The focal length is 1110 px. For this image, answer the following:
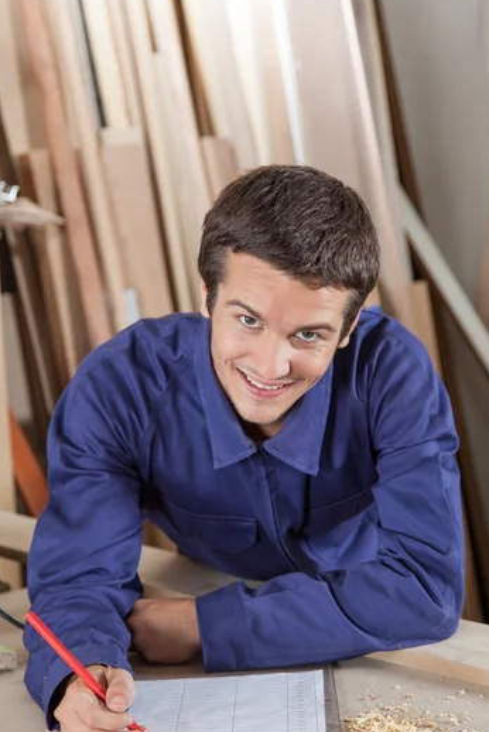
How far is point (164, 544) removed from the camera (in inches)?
142

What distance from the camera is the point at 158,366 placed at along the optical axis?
1886 mm

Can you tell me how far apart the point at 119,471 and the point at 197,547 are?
33 cm

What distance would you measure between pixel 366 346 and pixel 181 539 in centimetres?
55

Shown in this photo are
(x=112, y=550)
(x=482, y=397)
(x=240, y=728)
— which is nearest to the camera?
(x=240, y=728)

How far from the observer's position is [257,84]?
3.52 meters

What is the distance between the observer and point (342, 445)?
6.14ft

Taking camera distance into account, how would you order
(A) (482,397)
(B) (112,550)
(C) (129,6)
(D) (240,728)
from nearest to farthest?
(D) (240,728) → (B) (112,550) → (C) (129,6) → (A) (482,397)

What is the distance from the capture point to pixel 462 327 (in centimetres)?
390

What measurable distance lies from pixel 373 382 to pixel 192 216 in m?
1.76

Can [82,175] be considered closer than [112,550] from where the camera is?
No

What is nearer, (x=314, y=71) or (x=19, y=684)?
(x=19, y=684)

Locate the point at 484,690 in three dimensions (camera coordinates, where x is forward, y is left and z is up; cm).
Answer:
(156, -34, -46)

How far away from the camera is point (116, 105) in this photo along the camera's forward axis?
3448 mm

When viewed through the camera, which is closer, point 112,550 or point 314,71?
point 112,550

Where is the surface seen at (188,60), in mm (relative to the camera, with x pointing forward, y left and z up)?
(3591, 181, 993)

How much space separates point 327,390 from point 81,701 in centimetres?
65

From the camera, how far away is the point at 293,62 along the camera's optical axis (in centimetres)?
341

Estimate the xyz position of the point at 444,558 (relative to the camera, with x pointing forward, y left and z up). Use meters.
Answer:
(1.73, -0.31, -0.30)

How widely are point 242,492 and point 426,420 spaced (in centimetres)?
35

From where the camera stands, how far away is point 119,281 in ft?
11.2

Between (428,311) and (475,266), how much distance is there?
18.1 inches

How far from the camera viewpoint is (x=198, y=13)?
3.47m
